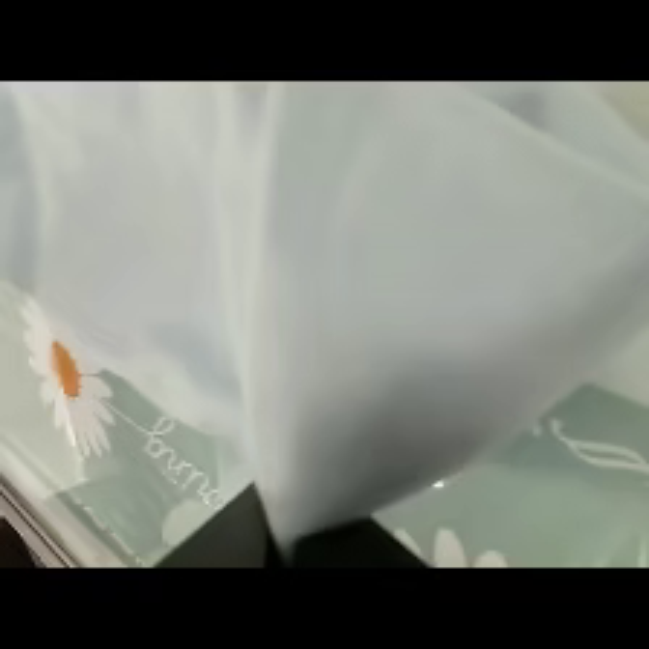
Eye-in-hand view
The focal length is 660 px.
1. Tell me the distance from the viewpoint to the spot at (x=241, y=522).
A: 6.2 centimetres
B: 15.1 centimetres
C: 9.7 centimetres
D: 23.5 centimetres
B: 15.1 centimetres
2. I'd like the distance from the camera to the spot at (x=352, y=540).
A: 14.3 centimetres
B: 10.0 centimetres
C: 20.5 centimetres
A: 14.3 centimetres
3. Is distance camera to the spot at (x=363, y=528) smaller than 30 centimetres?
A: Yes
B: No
A: Yes
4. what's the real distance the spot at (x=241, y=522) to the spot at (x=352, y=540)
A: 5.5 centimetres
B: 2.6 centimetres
B: 2.6 centimetres
